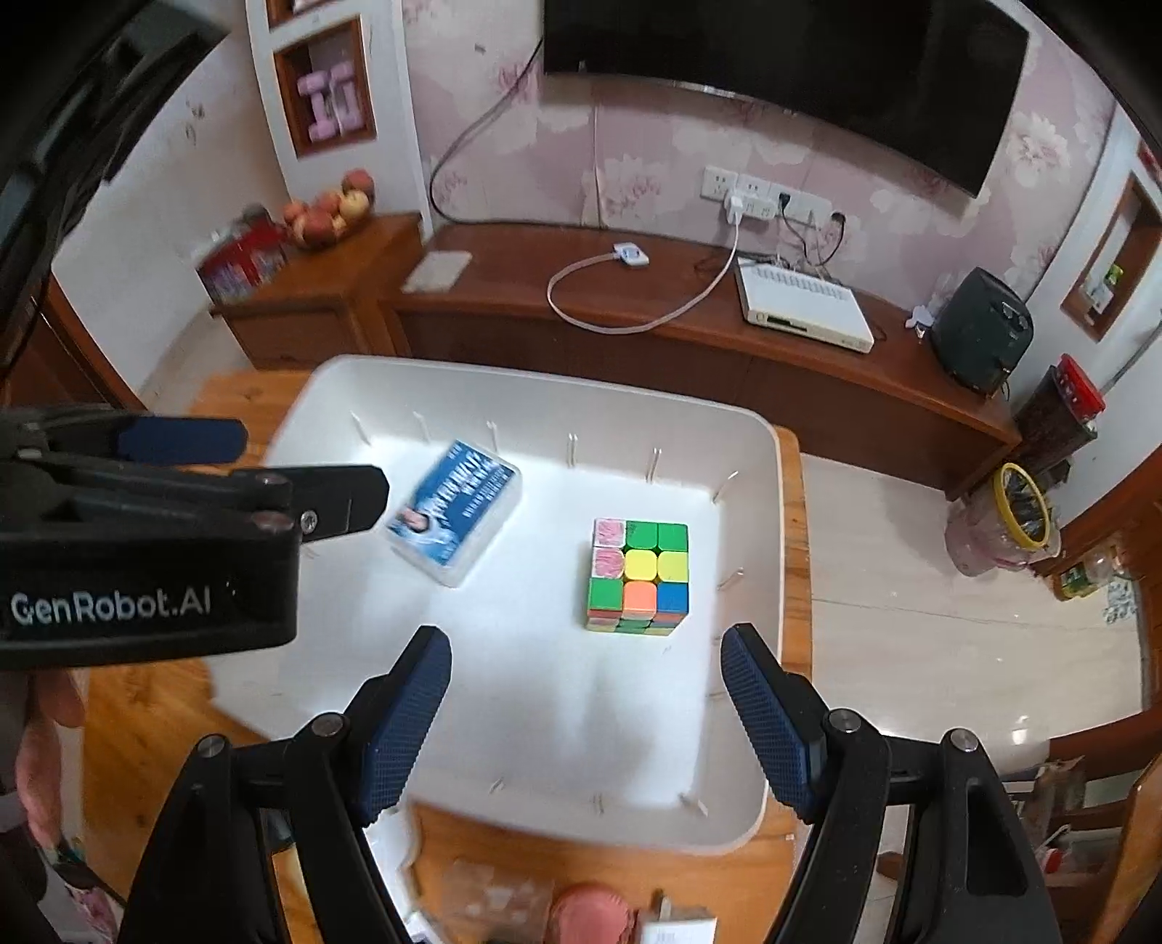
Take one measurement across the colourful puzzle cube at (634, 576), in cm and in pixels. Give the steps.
Real span ≈ 5.3 cm
Edge pixels: (589, 574), (688, 580)
Span in pixels = √((688 − 589)² + (580 − 574)²) = 99 px
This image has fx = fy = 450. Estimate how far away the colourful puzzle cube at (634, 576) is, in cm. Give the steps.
Distance = focal length × real span ÷ span in pixels = 450 × 5.3 ÷ 99 = 24.1 cm
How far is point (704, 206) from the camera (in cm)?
89.9
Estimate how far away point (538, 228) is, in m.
1.01
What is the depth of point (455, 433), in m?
0.31
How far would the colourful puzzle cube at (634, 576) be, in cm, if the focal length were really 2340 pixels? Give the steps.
Distance = focal length × real span ÷ span in pixels = 2340 × 5.3 ÷ 99 = 125.3 cm
